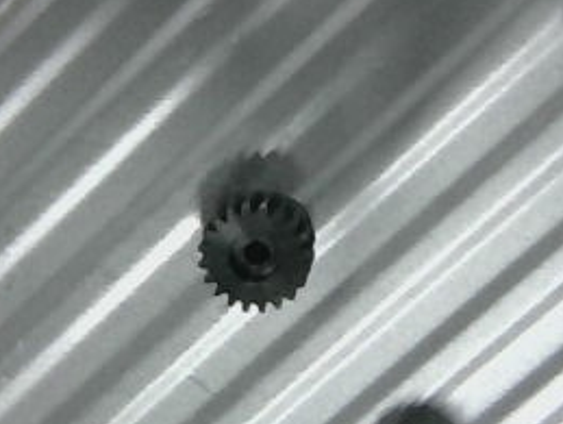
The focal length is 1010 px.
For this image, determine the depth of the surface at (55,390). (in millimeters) approximately 207 mm
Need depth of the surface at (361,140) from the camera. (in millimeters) approximately 189 mm
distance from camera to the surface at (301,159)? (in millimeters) approximately 191 mm
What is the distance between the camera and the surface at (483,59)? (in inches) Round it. approximately 7 in
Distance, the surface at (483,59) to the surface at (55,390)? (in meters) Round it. approximately 0.11 m
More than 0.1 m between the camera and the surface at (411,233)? yes
